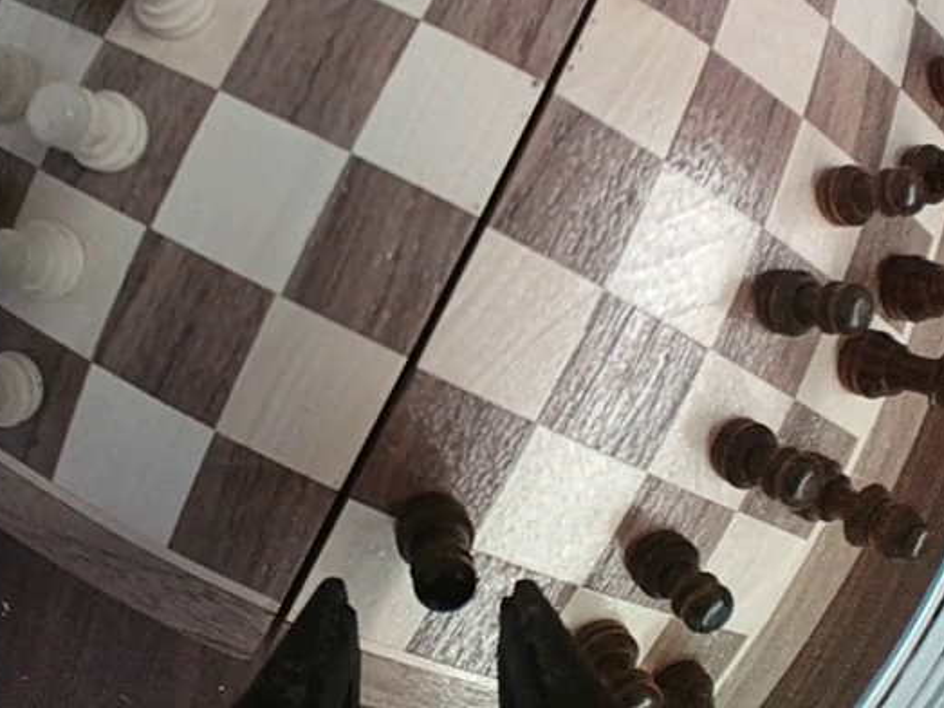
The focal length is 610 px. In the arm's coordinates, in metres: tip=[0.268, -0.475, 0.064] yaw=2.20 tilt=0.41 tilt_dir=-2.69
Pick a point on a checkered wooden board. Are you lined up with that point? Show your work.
Checkered wooden board: pixel (360, 93)
Spot straight below the gripper: (428, 605)
Offset right in the image ~ -0.012 m
Offset up in the image ~ 0.091 m
Image right, in the arm's axes = (cos(yaw), sin(yaw)) = (cos(2.20), sin(2.20)) = (-0.589, 0.808)
Image up, in the arm's axes = (-sin(yaw), cos(yaw)) = (-0.808, -0.589)
Move = offset right * image right + offset up * image up = -0.012 * (-0.589, 0.808) + 0.091 * (-0.808, -0.589) = (-0.066, -0.063) m
New position = tip + move = (0.268, -0.475) + (-0.066, -0.063) = (0.202, -0.538) m
Distance to move = sqrt((-0.066)**2 + (-0.063)**2) = 0.091 m
Lined up (within 0.02 m)? 0.091 >= 0.02, so no
